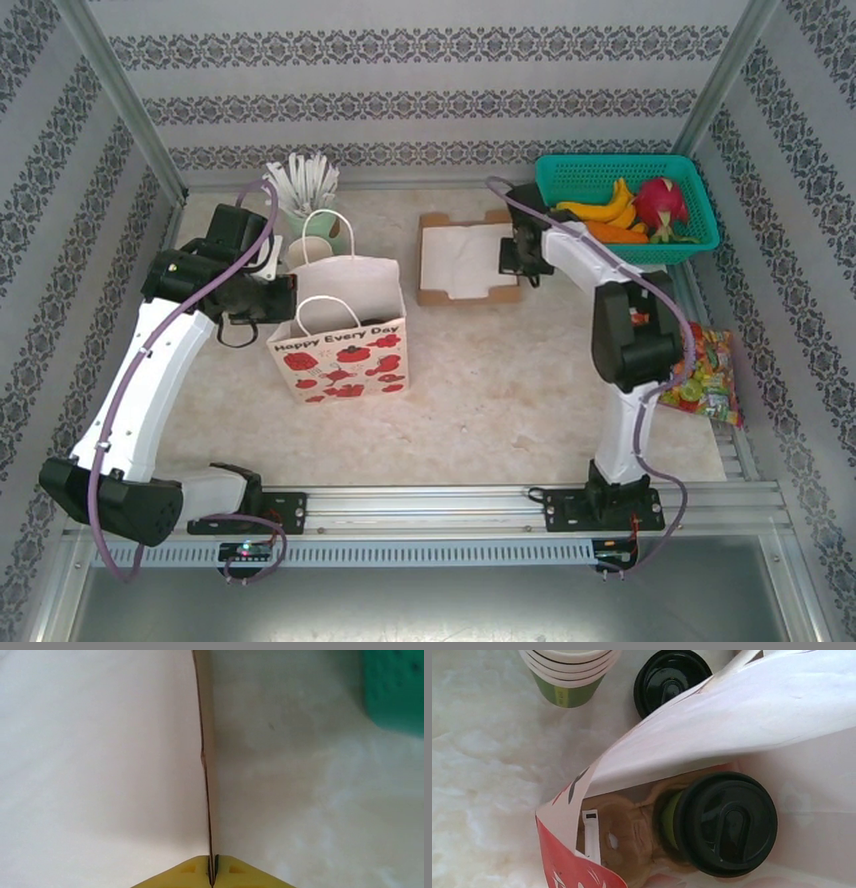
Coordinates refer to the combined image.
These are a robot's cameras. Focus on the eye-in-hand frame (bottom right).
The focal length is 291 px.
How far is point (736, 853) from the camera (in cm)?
25.4
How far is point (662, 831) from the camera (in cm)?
31.7
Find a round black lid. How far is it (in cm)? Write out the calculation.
Position in the image: (724, 822)
Edges: (696, 782), (752, 869)
Apparent span = √((752 - 696)² + (869 - 782)²) = 103 px
Actual span ≈ 9.3 cm
Distance = focal length × actual span / apparent span = 291 × 9.3 / 103 = 26.3 cm
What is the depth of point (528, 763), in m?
0.321
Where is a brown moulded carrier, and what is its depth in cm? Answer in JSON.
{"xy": [628, 835], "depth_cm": 31.3}
